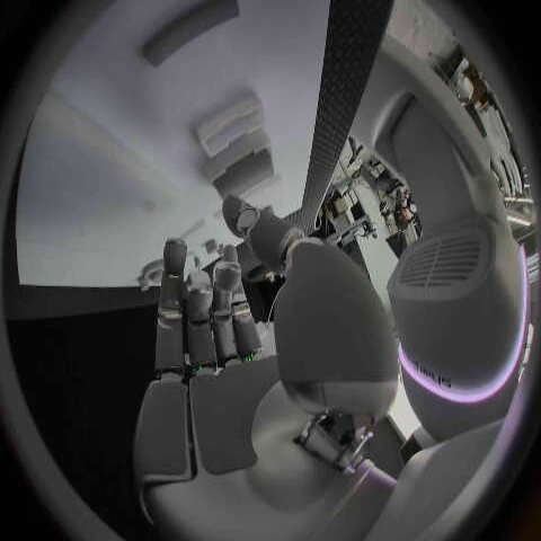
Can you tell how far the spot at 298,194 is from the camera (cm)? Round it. Depth: 29 centimetres.
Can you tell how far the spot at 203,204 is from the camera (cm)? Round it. Depth: 18 centimetres.
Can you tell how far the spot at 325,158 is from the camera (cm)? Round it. Depth: 23 centimetres.
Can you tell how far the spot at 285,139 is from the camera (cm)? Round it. Depth: 15 centimetres.
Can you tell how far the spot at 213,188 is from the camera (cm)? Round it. Depth: 17 centimetres.
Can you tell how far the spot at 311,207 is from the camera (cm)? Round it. Depth: 42 centimetres.
